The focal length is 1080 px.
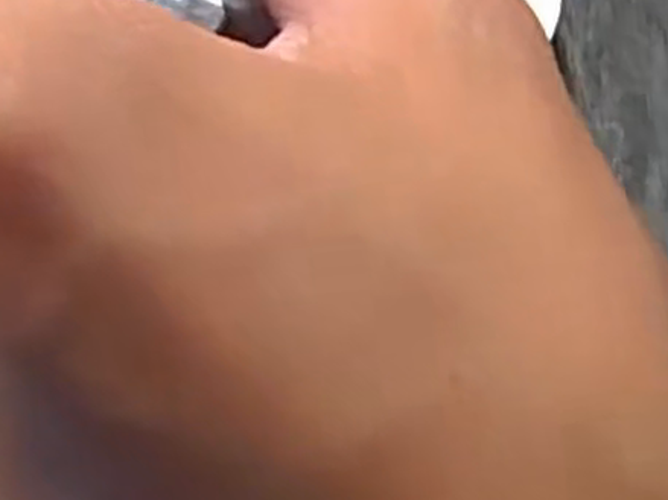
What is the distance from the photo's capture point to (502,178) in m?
0.103

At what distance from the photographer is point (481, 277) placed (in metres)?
0.096

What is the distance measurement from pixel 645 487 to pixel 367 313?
2.9 cm

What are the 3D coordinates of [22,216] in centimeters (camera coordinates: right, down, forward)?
(-2.5, -0.3, 8.4)

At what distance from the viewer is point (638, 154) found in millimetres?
177

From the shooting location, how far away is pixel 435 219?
0.317ft

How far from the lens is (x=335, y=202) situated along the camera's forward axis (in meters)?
0.092

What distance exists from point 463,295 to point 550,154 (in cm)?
2.1

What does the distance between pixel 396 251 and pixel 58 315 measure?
0.095 ft

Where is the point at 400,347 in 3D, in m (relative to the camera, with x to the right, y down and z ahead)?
(0.006, 0.008, 0.090)

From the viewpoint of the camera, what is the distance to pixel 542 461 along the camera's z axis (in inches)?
3.64

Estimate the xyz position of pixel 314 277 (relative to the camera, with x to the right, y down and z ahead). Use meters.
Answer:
(-0.002, 0.002, 0.089)

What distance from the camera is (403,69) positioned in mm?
109

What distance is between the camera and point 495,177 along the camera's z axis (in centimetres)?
10.2

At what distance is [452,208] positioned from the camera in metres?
0.098
